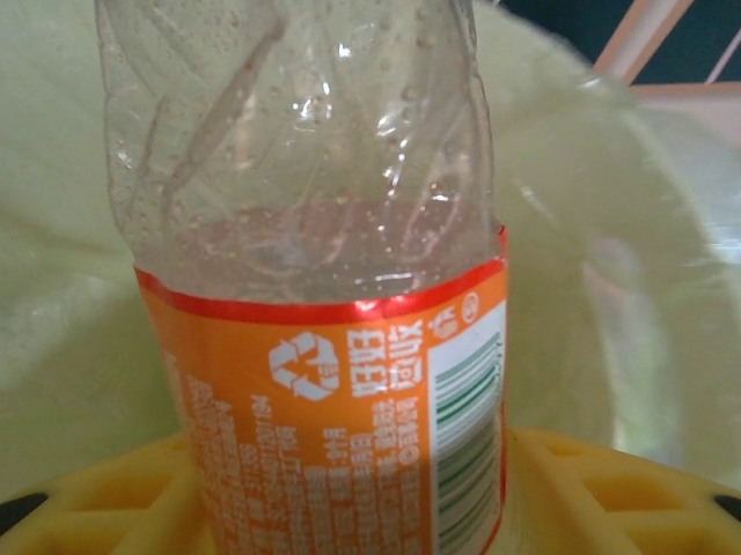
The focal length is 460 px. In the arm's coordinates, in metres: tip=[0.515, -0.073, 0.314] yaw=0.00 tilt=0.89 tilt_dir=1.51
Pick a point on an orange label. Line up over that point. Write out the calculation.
Orange label: pixel (343, 424)
Where the gripper would land: (375, 446)
Error right in the picture ≈ -0.007 m
Error up in the picture ≈ -0.001 m
Picture right, in the arm's axes = (cos(yaw), sin(yaw)) = (cos(0.00), sin(0.00)) = (1.000, 0.000)
Picture up, in the arm's axes = (-sin(yaw), cos(yaw)) = (0.000, 1.000)
Move = error right · picture right + error up · picture up = -0.007 · (1.000, 0.000) + (-0.001) · (0.000, 1.000) = (-0.007, -0.001) m
Goal = tip + move = (0.515, -0.073) + (-0.007, -0.001) = (0.508, -0.074) m
Length of the move = √((-0.007)² + (-0.001)²) = 0.007 m
Lined up before the move (within 0.02 m)? 0.007 < 0.02, so yes
